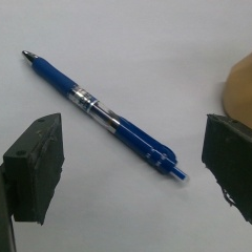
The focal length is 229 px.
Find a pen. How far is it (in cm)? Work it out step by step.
Pixel: (102, 117)
Endpoints: (24, 50), (186, 177)
Apparent size = √((186 - 24)² + (177 - 50)²) = 206 px
True size ≈ 14.8 cm
Distance = focal length · true size / apparent size = 229 · 14.8 / 206 = 16.5 cm
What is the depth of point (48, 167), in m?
0.081
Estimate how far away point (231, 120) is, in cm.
9.2
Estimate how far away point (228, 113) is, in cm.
17.9
